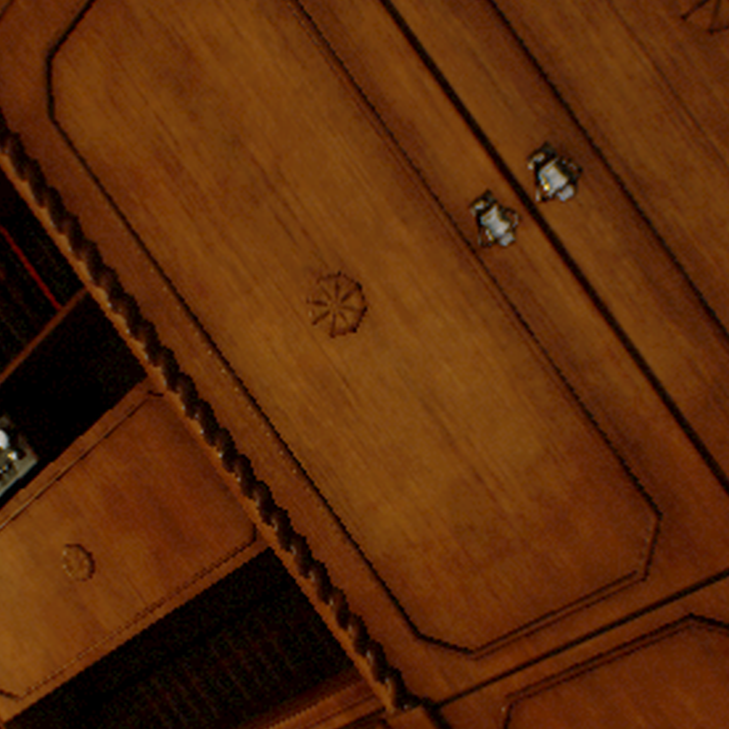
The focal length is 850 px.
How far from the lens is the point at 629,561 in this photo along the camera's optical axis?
1.28m

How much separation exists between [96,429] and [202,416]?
552mm

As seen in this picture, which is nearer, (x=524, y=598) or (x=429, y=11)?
(x=429, y=11)

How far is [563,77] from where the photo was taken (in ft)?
3.95

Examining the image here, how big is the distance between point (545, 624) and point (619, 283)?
0.53 metres

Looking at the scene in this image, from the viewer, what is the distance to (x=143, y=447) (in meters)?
1.87

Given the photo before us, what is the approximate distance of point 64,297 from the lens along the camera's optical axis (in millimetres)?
1985

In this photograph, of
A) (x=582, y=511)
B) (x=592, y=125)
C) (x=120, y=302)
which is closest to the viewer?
(x=592, y=125)

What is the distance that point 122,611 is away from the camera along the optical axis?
1981 millimetres

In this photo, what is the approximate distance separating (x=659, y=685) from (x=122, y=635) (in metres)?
1.28

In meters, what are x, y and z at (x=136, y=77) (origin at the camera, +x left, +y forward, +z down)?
(0.38, 1.42, -0.45)

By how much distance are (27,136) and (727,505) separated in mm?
1287

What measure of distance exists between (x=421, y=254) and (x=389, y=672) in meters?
0.72

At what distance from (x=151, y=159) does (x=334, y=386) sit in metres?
0.48

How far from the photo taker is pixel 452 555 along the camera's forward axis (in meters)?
1.37

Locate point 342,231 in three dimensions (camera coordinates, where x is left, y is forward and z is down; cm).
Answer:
(4, 134, -19)

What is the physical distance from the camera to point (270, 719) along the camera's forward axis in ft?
6.39

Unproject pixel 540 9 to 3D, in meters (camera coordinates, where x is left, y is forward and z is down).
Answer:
(-0.22, 1.20, -0.45)

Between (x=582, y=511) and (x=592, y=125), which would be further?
(x=582, y=511)

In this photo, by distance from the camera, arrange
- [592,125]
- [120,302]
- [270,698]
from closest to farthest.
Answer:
[592,125]
[120,302]
[270,698]

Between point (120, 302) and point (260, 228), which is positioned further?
point (120, 302)

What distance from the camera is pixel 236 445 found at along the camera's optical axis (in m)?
1.48

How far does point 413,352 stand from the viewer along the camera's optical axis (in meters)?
1.34
